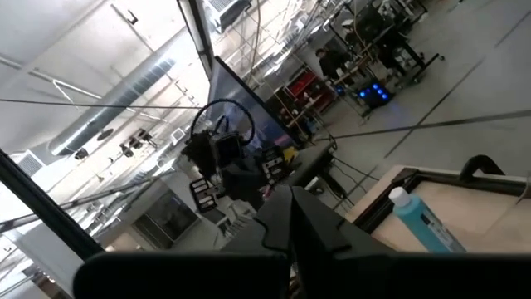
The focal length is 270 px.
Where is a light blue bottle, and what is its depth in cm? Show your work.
Position in the image: (426, 227)
Edges: (413, 234), (434, 215)
Span in the image = √((434 - 413)² + (234 - 215)²) = 28 px
Actual span ≈ 4.7 cm
Depth = focal length × actual span / span in the image = 270 × 4.7 / 28 = 45.3 cm
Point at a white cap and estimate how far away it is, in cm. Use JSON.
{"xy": [399, 195], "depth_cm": 44.5}
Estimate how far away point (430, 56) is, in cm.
474.9
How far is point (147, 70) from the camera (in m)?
3.307
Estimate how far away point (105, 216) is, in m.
4.369
